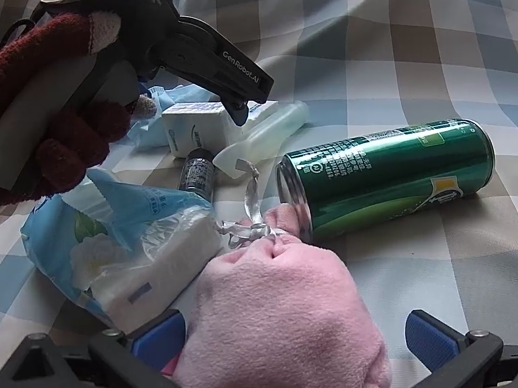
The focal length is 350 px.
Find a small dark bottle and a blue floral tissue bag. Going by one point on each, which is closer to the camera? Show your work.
Small dark bottle: at (197, 171), depth ≈ 25.4 cm
Blue floral tissue bag: at (118, 247), depth ≈ 16.6 cm
Compare the depths: 16.6 < 25.4
Closer: blue floral tissue bag
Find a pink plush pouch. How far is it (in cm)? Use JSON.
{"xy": [285, 317], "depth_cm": 11.4}
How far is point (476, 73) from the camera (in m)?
0.367
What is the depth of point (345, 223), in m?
0.192
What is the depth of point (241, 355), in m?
0.109
